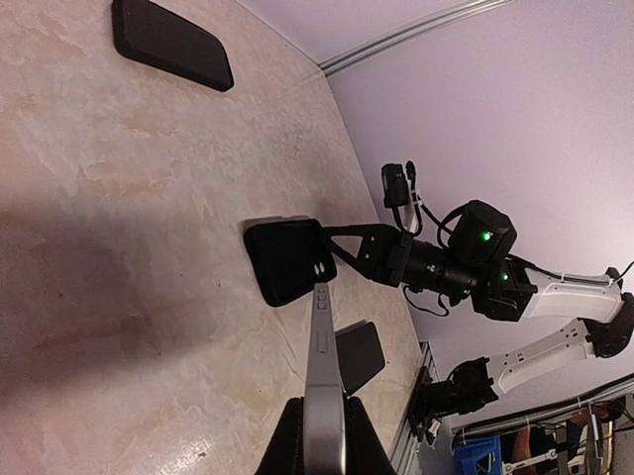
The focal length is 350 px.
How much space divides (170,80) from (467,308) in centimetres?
75.2

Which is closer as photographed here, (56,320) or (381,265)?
(56,320)

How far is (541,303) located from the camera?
395 mm

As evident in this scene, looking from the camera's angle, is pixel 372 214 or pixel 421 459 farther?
pixel 372 214

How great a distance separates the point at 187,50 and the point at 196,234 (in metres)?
0.181

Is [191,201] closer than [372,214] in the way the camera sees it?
Yes

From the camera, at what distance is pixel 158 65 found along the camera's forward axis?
9.96 inches

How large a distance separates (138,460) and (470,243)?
0.382 meters

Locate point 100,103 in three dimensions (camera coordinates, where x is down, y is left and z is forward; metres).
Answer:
(-0.092, 0.148, 0.194)

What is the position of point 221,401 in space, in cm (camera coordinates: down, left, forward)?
(11.1, 6.6, 21.5)

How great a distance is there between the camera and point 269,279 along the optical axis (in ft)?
0.997

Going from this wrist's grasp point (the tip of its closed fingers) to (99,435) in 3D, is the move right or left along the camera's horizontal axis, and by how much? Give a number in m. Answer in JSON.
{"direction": "left", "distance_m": 0.110}

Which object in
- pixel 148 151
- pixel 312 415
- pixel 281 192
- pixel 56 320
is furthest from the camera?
pixel 281 192

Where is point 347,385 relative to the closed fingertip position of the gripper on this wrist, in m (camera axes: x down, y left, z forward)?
(0.114, -0.031, 0.273)

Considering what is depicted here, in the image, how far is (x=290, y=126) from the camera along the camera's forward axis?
48.1 centimetres

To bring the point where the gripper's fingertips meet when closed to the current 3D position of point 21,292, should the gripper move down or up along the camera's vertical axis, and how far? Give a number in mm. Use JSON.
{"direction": "up", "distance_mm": 25}

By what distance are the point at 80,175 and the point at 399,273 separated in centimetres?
33.0

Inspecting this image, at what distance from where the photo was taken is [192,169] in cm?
26.7

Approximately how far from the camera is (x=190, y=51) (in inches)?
11.33

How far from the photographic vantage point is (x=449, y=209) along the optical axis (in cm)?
76.2

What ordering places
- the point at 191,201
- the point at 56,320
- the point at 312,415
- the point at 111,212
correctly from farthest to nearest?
1. the point at 191,201
2. the point at 111,212
3. the point at 56,320
4. the point at 312,415

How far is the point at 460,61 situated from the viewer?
0.716m

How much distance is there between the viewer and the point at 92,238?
169 mm

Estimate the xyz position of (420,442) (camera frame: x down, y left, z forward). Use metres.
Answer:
(0.369, -0.184, 0.538)

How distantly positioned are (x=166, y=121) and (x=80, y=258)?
14.2 cm

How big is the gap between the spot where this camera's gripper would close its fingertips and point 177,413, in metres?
0.133

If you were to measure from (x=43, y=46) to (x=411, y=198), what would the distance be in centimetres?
39.9
